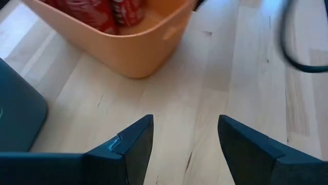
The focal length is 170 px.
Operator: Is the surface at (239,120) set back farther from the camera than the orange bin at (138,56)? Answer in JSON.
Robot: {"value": true}
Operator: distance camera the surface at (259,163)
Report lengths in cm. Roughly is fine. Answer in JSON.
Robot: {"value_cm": 6}
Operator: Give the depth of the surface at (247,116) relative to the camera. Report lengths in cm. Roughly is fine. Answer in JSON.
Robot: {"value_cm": 26}
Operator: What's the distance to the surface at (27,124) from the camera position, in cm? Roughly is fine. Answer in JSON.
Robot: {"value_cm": 23}
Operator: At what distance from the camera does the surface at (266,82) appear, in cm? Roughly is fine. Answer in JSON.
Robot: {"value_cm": 29}
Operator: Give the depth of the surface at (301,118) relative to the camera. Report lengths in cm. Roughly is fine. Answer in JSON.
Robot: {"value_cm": 26}
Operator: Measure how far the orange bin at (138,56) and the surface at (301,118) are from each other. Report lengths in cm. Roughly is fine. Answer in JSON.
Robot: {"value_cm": 27}
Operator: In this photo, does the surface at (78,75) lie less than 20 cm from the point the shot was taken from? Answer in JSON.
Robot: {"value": false}
